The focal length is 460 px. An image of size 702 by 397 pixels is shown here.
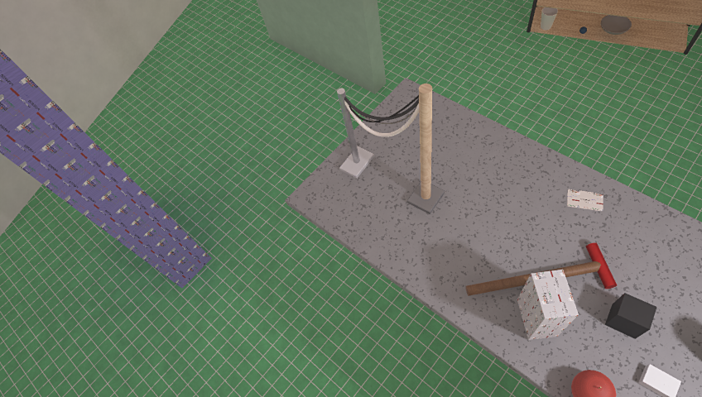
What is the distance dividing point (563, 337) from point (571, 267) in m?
0.166

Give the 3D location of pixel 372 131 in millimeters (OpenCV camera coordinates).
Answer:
(54, -172, 1172)

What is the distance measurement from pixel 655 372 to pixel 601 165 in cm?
139.7

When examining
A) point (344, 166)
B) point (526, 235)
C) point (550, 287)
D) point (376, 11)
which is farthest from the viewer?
point (376, 11)

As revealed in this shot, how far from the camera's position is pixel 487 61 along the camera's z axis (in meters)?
2.582

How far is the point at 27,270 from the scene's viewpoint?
230.7 centimetres

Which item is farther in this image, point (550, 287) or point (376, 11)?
point (376, 11)

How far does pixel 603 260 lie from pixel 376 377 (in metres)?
1.038

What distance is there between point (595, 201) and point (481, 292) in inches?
15.95

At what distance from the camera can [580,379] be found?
94.3 centimetres

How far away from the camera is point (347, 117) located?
118.4cm

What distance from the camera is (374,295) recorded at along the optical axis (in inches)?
78.08

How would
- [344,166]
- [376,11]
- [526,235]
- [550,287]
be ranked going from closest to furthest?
1. [550,287]
2. [526,235]
3. [344,166]
4. [376,11]

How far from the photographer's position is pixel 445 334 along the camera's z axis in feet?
6.097

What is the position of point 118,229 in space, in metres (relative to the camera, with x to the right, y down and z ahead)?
(-0.842, 0.113, 1.664)

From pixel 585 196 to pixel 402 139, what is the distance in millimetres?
528

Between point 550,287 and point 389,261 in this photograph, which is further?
point 389,261

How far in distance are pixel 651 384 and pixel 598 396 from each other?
0.463ft

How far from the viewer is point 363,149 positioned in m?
1.381

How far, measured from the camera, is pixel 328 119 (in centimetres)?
253.1

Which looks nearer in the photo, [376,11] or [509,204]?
[509,204]

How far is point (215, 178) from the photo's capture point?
7.986ft

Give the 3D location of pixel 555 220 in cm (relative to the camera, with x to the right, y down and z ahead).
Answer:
(53.3, 5.7, 119.3)
